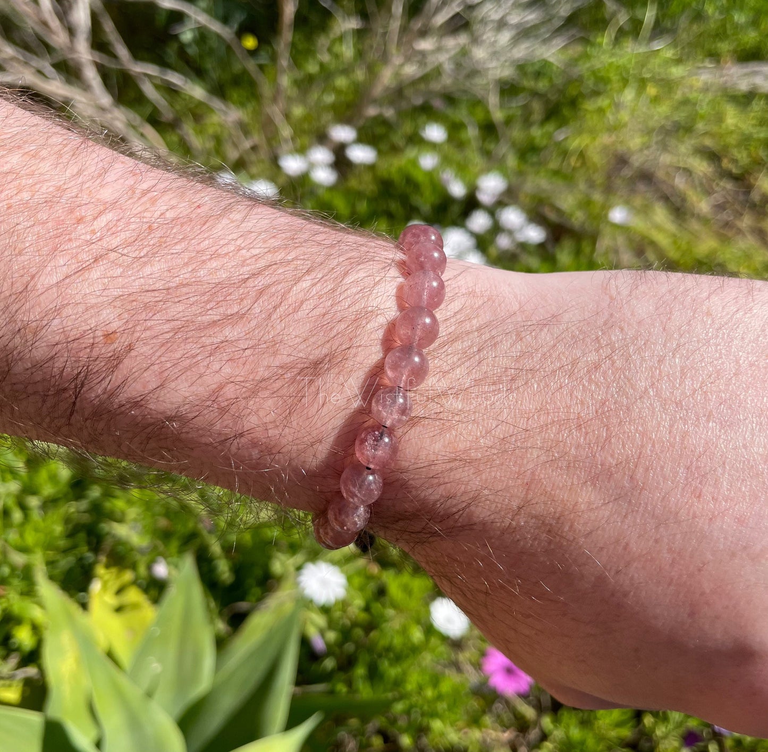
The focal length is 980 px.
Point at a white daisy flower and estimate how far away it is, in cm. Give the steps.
Position in the image: (322, 583)
Opposite edges: (298, 571), (345, 594)
Span in pixels = √((345 − 298)² + (594 − 571)²) = 52 px
Physical span ≈ 5.0 cm
Distance = focal length × physical span ÷ span in pixels = 980 × 5.0 ÷ 52 = 94.2 cm
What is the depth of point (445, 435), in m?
0.652
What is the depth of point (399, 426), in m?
0.643
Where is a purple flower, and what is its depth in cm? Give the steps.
Position in the image: (505, 674)
Opposite edges: (484, 655), (526, 693)
Span in pixels = √((526 − 484)² + (693 − 655)²) = 57 px
Physical span ≈ 5.5 cm
Distance = focal length × physical span ÷ span in pixels = 980 × 5.5 ÷ 57 = 94.6 cm
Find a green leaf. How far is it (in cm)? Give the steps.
Position in the image: (65, 665)
Opposite edges: (42, 574), (88, 740)
Span in pixels = √((88 − 42)² + (740 − 574)²) = 172 px
Physical span ≈ 13.2 cm
Distance = focal length × physical span ÷ span in pixels = 980 × 13.2 ÷ 172 = 75.2 cm
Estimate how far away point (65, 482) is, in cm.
94.4
